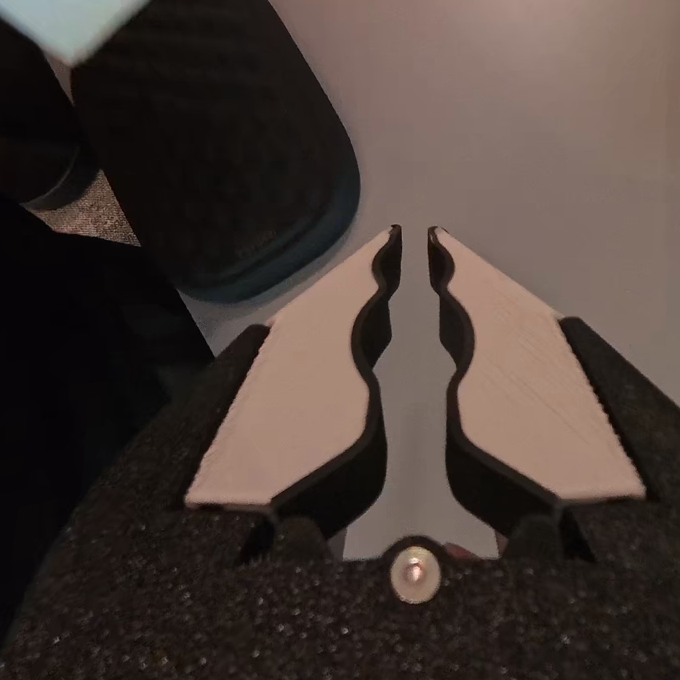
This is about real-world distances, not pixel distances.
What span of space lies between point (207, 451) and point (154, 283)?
0.247m

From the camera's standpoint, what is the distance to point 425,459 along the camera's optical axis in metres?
0.236

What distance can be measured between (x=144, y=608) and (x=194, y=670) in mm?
12

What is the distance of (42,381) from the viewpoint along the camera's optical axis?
243 millimetres

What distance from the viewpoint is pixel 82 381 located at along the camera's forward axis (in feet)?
0.837

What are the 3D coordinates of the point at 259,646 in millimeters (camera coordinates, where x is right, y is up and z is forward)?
(-7, -30, 53)

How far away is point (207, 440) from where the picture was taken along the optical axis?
0.078 m

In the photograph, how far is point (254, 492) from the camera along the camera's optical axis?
0.070m

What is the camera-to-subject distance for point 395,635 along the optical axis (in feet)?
0.168

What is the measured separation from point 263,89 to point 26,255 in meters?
0.155

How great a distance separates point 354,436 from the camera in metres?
0.075

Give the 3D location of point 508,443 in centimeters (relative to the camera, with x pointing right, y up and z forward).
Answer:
(2.7, -1.5, 7.0)

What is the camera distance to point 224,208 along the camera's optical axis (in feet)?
0.796

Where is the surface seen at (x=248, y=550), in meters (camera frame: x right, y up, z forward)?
(-0.010, -0.025, 0.065)

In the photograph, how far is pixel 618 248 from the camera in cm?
19.3
